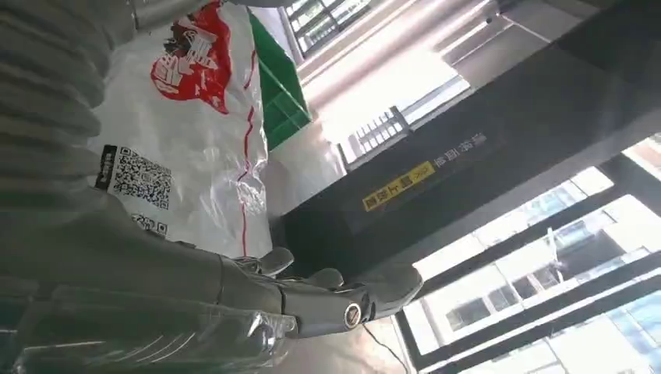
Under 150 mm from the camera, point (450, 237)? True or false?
false
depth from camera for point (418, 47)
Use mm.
3616 mm
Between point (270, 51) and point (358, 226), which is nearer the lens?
point (358, 226)
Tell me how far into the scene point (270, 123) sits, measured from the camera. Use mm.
599 mm
